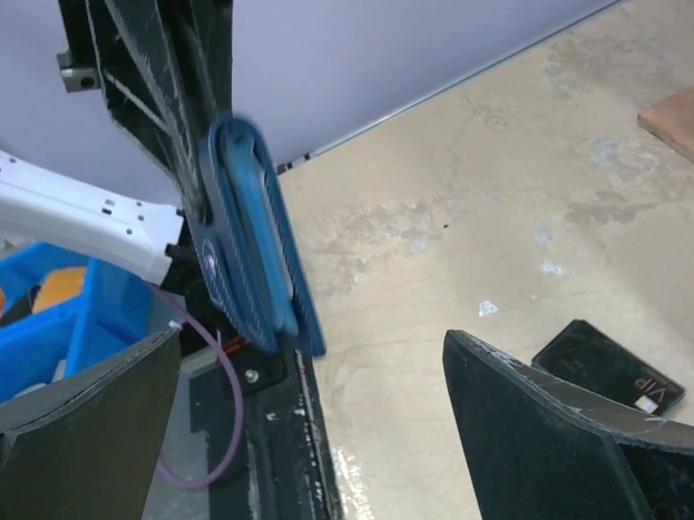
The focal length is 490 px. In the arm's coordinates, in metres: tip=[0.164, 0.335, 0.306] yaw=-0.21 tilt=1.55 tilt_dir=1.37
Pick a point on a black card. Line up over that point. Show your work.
Black card: at (583, 357)
Spot straight below the gripper: below the image
Error right in the image: about 0.106 m
Error up in the image: about 0.116 m
Image right, in the arm's axes = (cos(yaw), sin(yaw)) = (cos(-0.21), sin(-0.21)) = (0.978, -0.208)
Image up, in the arm's axes = (-sin(yaw), cos(yaw)) = (0.208, 0.978)
Move = error right * image right + error up * image up = 0.106 * (0.978, -0.208) + 0.116 * (0.208, 0.978) = (0.128, 0.091) m
Goal = tip + move = (0.164, 0.335) + (0.128, 0.091) = (0.292, 0.426) m
Length of the move = sqrt(0.128^2 + 0.091^2) = 0.157 m
Lined up before the move (within 0.02 m)? 0.157 >= 0.02, so no
